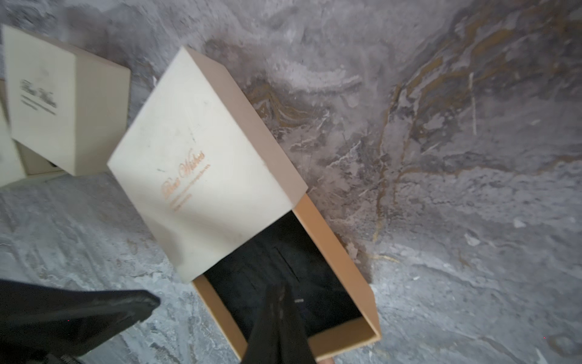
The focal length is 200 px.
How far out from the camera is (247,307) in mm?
133

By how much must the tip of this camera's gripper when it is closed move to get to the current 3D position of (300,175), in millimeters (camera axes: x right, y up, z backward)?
(13, 53, -33)

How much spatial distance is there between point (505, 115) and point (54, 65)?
258 mm

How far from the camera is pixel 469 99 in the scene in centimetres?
9.5

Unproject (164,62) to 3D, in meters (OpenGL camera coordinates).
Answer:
(-0.083, 0.079, -0.147)

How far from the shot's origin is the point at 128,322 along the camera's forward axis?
0.11 meters

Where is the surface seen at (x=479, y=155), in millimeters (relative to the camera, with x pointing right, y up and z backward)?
(96, 11, -98)

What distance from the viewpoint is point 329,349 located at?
108mm

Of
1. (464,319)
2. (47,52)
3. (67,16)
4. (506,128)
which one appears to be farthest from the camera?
(67,16)

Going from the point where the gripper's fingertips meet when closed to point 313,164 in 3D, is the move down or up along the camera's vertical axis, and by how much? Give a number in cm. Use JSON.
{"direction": "up", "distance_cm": 5.9}

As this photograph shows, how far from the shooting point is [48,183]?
227 millimetres

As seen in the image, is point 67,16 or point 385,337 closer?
point 385,337

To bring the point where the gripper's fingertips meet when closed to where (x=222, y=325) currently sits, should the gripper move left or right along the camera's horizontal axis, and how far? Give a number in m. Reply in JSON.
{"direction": "left", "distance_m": 0.037}

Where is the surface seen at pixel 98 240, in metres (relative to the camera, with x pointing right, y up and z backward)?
(-0.191, -0.060, -0.215)

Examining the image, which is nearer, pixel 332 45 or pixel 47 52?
pixel 332 45

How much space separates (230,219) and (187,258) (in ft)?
0.14

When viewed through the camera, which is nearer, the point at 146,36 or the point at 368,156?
the point at 368,156

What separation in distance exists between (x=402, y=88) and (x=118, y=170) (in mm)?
171

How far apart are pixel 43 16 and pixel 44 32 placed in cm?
1.2

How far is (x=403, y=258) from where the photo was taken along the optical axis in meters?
0.12

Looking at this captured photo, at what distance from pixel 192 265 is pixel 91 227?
17.5cm

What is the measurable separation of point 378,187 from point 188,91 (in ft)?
0.37

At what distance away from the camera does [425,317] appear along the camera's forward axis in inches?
4.72

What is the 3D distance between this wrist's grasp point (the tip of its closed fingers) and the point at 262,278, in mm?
34

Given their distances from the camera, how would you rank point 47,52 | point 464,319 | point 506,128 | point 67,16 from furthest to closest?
point 67,16
point 47,52
point 464,319
point 506,128

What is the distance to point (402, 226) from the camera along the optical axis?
11.5cm

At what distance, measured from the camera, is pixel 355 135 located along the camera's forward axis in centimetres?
11.4
